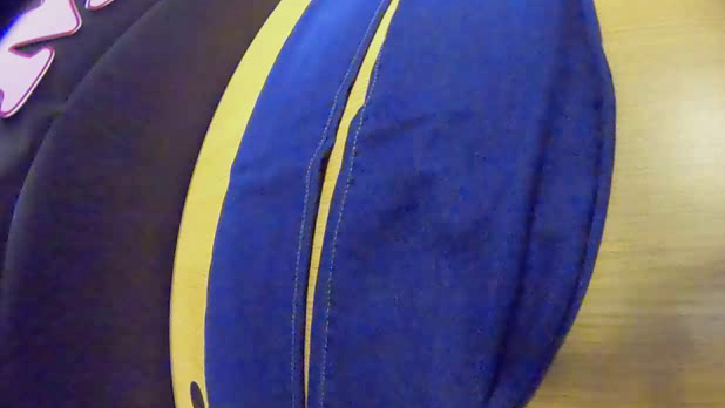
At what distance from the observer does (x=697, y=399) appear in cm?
7.6

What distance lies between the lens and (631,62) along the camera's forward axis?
0.14 m

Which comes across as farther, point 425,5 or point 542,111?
point 425,5

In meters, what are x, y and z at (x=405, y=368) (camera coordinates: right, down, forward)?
(0.017, 0.092, 0.169)

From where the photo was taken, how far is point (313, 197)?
0.28 metres

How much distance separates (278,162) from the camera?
328 millimetres

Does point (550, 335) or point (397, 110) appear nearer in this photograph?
point (550, 335)

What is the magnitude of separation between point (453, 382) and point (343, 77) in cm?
27.3

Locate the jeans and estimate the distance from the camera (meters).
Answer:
(453,190), 0.182 meters

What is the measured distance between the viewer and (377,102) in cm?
24.6

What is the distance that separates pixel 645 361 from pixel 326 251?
191 millimetres

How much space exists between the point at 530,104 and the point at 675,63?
3.07 inches

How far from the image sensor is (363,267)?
8.29 inches

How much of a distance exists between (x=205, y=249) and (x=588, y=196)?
0.41 metres

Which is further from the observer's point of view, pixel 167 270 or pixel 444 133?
pixel 167 270

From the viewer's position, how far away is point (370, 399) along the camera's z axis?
0.588ft

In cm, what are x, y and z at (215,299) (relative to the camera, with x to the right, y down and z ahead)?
(-15.5, 9.8, 35.2)

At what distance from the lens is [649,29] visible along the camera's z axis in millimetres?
136
